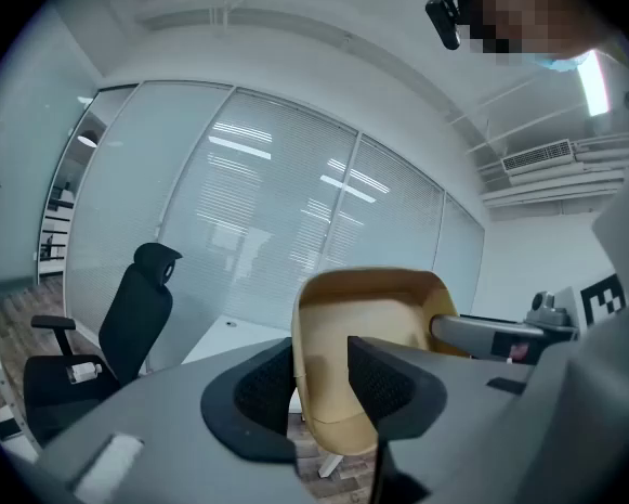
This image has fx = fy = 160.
Looking at this photo, would you say the surface at [322, 142] is nearer to the camera than the container @ [367, 307]?
Answer:
no
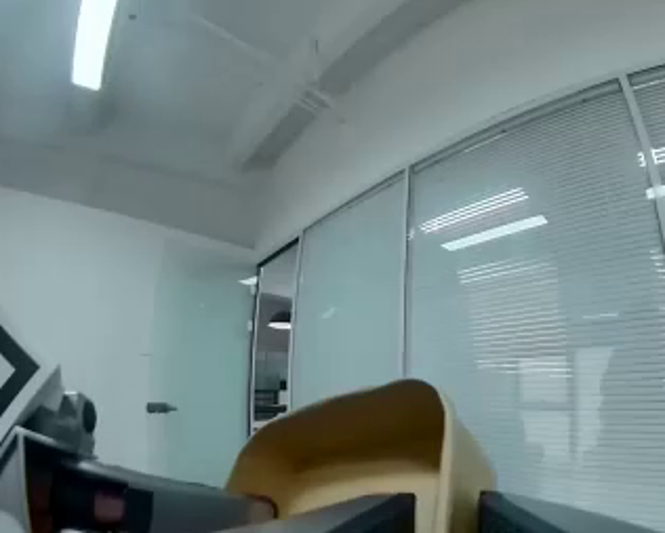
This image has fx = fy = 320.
Looking at this photo, would you say the surface at [262, 304] is nearer to the camera than the container @ [344, 443]?
Answer:
no
